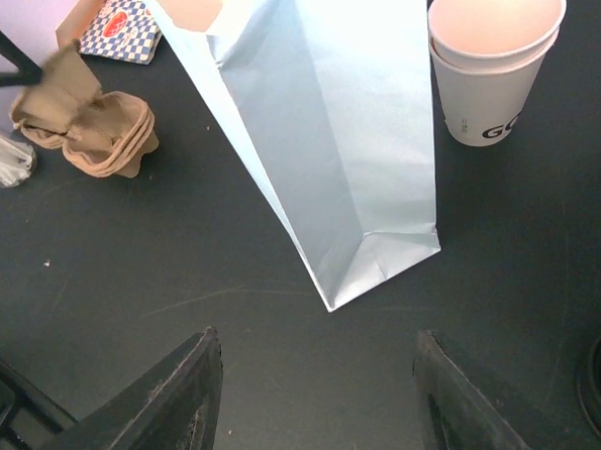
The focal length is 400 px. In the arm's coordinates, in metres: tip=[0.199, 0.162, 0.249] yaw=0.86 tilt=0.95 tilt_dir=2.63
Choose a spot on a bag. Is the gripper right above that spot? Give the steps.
Bag: at (306, 62)
Where the gripper would land: (402, 394)
Gap right in the image ≈ -0.008 m
Gap up in the image ≈ 0.118 m
Image right, in the arm's axes = (cos(yaw), sin(yaw)) = (cos(0.86), sin(0.86)) = (0.652, 0.758)
Image up, in the arm's axes = (-sin(yaw), cos(yaw)) = (-0.758, 0.652)
Move = gap right · image right + gap up · image up = -0.008 · (0.652, 0.758) + 0.118 · (-0.758, 0.652) = (-0.095, 0.071) m
New position = tip + move = (0.199, 0.162) + (-0.095, 0.071) = (0.104, 0.233) m
Length of the move = √((-0.095)² + 0.071²) = 0.119 m
Lined up (within 0.02 m)? 0.119 ≥ 0.02, so no
